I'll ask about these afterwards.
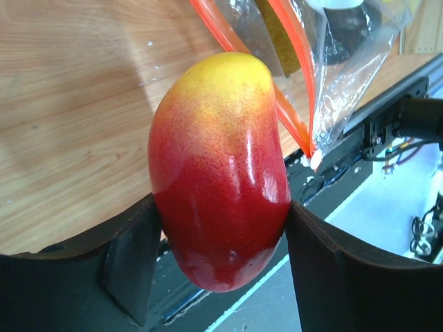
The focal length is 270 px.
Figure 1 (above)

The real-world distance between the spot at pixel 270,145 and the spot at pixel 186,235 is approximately 5.2 cm.
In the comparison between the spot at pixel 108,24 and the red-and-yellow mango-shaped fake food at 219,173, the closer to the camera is the red-and-yellow mango-shaped fake food at 219,173.
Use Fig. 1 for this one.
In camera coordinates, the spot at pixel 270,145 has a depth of 10.9 cm.
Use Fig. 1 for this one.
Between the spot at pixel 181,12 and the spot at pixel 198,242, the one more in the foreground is the spot at pixel 198,242.
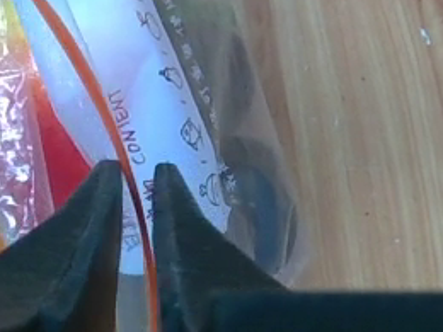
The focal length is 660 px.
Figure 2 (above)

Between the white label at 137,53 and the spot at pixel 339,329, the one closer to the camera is the spot at pixel 339,329.
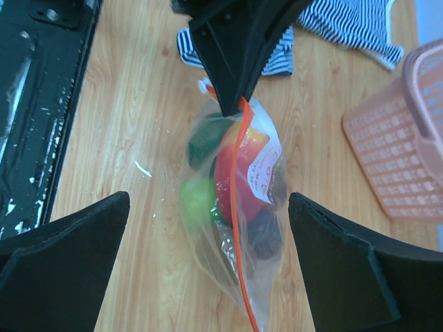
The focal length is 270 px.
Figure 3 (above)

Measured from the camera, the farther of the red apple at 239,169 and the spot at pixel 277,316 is the spot at pixel 277,316.
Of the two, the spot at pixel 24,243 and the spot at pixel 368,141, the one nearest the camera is the spot at pixel 24,243.
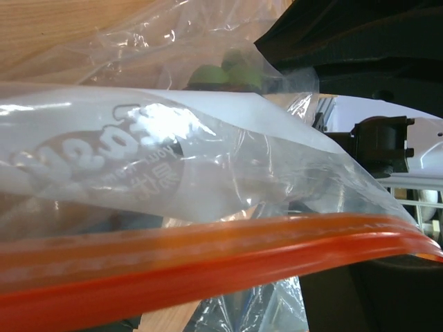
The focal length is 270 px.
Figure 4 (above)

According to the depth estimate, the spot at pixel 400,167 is 38.4 cm from the camera.
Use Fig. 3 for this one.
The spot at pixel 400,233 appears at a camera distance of 52.1 cm.
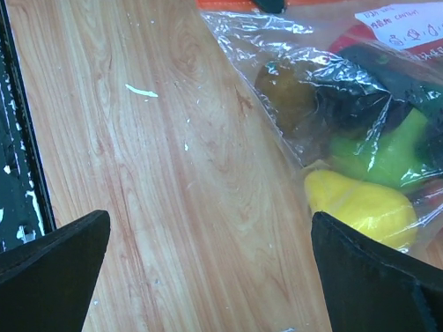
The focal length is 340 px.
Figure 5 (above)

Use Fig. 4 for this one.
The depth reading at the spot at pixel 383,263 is 6.3 cm.
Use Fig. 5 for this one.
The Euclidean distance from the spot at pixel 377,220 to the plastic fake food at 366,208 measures 1.0 cm.
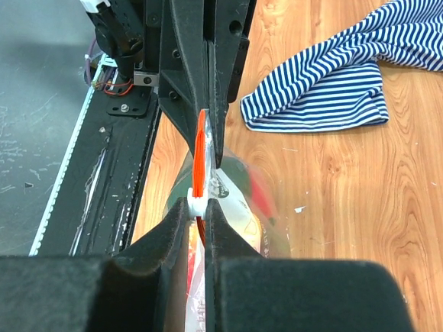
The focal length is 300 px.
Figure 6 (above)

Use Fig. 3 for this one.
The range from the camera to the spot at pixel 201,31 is 22.3 cm.
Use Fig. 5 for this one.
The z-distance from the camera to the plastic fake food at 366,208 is 23.1 cm.
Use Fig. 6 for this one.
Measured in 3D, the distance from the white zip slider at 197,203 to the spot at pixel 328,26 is 54.9 cm.
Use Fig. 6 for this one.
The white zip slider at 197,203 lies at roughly 13.4 cm from the camera.
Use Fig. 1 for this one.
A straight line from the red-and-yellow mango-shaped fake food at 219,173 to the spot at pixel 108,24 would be 11.9 cm long.
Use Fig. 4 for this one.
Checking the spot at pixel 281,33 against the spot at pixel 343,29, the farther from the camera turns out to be the spot at pixel 281,33.
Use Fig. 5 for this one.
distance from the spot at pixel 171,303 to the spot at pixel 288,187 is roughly 15.1 cm
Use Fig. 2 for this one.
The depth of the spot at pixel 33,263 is 8.9 cm.
